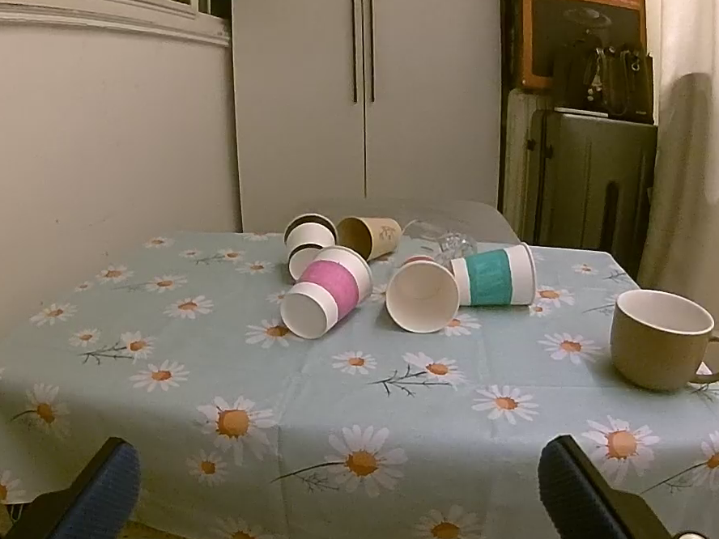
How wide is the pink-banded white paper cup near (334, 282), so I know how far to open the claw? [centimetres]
~6.2 cm
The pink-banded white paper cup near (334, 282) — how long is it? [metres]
~0.110 m
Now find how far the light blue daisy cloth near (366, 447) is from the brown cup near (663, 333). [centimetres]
~26.2 cm
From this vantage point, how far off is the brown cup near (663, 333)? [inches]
~13.6 in
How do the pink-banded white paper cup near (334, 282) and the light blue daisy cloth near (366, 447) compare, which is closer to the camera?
The light blue daisy cloth
